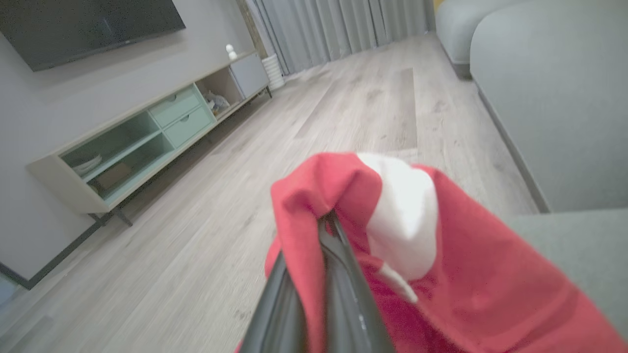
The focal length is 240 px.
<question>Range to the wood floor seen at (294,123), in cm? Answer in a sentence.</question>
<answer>The estimated depth of the wood floor seen at (294,123) from the camera is 173.4 cm.</answer>
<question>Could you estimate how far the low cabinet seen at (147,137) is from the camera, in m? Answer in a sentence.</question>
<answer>The camera is separated from the low cabinet seen at (147,137) by 1.474 m.</answer>
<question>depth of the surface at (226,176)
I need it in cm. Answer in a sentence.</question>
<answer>Measured from the camera, the surface at (226,176) is 141.7 cm away.</answer>
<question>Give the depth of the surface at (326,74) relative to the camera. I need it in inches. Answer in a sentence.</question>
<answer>Measured from the camera, the surface at (326,74) is 104.3 in away.</answer>
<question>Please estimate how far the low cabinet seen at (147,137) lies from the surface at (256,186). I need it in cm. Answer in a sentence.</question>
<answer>The distance from the low cabinet seen at (147,137) to the surface at (256,186) is 85.7 cm.</answer>
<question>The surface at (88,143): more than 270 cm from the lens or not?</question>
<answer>no</answer>
